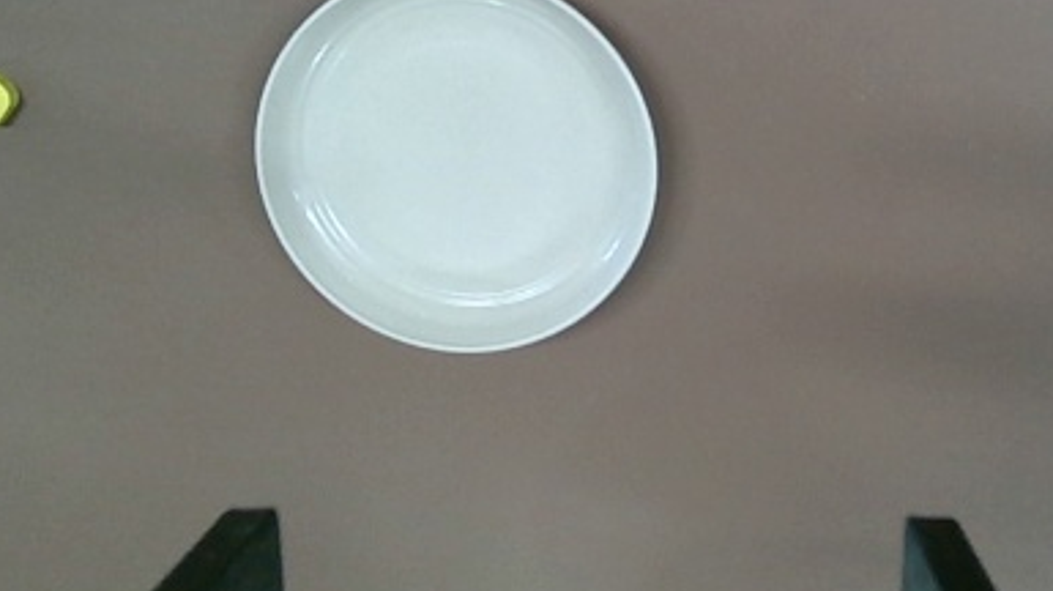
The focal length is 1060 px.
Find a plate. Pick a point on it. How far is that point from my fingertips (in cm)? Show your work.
Where the fingertips would meet: pixel (601, 540), depth ≈ 16.4 cm
Plate: pixel (455, 135), depth ≈ 53.5 cm
Ahead = object depth - fingertip depth = 53.5 - 16.4 = 37.1 cm
Right of the fingertips ≈ -9.8 cm
Down from the fingertips ≈ -7.0 cm
Distance = √(ahead² + right² + down²) = √(37.1² + (-9.8)² + (-7.0)²) = 39.0 cm
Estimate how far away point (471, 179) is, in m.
0.542
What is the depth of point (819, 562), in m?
0.602
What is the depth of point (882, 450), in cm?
58.0
